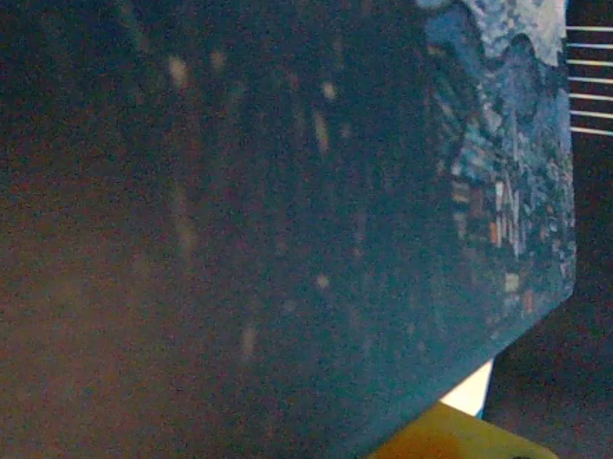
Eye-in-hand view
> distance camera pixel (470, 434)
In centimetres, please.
6.9
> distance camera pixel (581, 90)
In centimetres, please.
59.3
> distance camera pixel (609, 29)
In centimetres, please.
57.4
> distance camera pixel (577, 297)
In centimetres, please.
61.1
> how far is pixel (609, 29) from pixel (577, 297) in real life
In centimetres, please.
29.5
